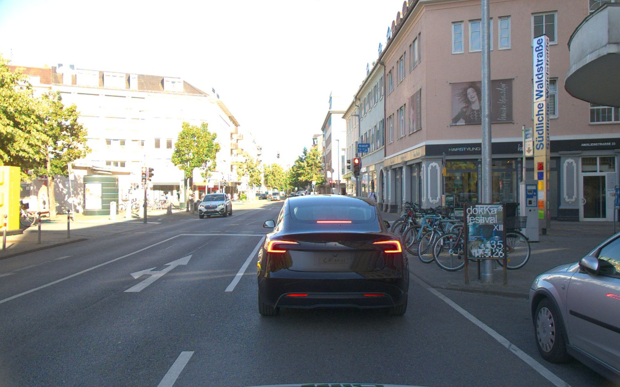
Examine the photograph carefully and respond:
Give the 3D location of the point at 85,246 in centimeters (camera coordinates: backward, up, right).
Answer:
(-1656, -170, -730)

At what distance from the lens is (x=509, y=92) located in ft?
85.7

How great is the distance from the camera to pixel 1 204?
1893 cm

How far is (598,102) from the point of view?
45.7 ft

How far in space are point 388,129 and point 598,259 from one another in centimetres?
3559

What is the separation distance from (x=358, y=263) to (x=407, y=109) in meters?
27.4

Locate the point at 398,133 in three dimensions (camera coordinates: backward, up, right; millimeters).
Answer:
(-35236, 3626, 5625)

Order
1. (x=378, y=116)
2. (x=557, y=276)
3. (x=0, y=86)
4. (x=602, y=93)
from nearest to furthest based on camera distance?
(x=557, y=276), (x=602, y=93), (x=0, y=86), (x=378, y=116)

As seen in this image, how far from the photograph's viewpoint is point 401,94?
33.6 metres

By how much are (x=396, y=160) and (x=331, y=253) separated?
3019 centimetres

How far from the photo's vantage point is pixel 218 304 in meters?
7.03

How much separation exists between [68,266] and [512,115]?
21817mm

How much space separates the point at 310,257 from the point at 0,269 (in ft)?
30.0

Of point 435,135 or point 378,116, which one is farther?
point 378,116

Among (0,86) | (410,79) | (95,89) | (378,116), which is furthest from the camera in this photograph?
(95,89)

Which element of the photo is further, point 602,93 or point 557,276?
point 602,93

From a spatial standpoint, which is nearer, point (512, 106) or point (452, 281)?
point (452, 281)

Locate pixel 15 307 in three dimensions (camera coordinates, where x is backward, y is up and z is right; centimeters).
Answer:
(-709, -153, -407)

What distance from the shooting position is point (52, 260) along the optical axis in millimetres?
13239

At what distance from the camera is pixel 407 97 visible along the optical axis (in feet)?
105

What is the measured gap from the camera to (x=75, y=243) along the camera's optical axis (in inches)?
684

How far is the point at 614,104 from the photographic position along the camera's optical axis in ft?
46.8

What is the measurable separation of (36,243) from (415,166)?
22.0 m
